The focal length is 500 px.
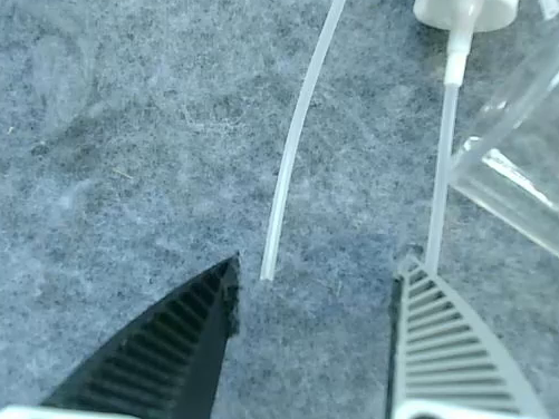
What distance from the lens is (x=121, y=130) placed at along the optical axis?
0.16 metres

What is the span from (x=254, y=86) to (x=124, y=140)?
0.04 metres

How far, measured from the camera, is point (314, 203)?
0.510 feet

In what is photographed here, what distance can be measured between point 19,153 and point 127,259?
1.98 inches

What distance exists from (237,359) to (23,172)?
0.09 m

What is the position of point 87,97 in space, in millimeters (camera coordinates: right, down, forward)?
(-62, -36, 159)

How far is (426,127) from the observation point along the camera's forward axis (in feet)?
0.51

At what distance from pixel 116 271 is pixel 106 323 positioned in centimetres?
1.6

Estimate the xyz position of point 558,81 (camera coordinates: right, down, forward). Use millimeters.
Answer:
(81, -37, 150)

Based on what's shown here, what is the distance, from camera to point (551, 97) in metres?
0.15

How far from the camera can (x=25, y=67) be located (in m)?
0.16

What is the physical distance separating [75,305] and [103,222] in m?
0.03

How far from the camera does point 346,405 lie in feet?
0.50

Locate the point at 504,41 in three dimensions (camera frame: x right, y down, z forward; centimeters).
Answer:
(6.8, -5.1, 15.4)

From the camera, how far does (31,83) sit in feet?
0.53

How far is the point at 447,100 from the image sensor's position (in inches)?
6.02

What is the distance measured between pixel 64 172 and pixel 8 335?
0.06 metres

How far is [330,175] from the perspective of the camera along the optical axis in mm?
155
